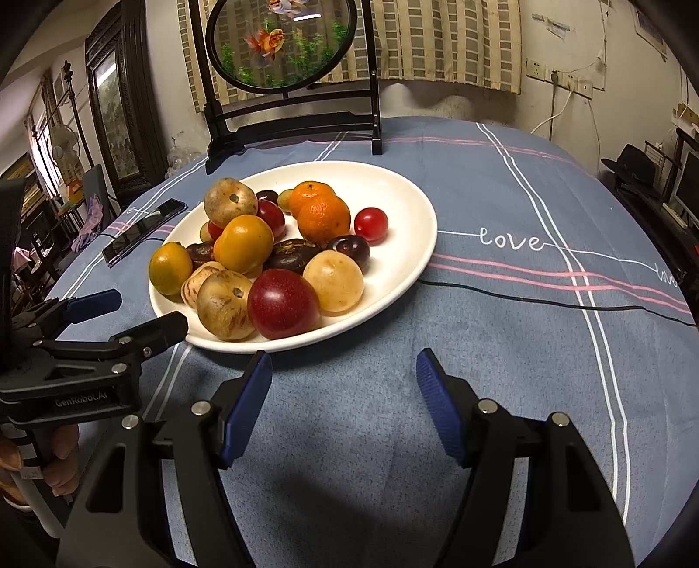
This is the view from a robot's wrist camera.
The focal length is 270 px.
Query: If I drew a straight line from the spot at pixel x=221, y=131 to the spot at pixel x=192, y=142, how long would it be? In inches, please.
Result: roughly 42.0 inches
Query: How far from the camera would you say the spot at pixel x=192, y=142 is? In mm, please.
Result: I'd estimate 1201 millimetres.
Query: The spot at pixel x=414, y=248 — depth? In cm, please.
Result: 19.4 centimetres, roughly.
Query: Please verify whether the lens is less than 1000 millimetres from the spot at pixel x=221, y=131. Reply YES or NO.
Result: YES
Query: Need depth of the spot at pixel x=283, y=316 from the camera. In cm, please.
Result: 13.3 centimetres from the camera.
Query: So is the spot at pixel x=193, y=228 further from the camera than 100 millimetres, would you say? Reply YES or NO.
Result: YES
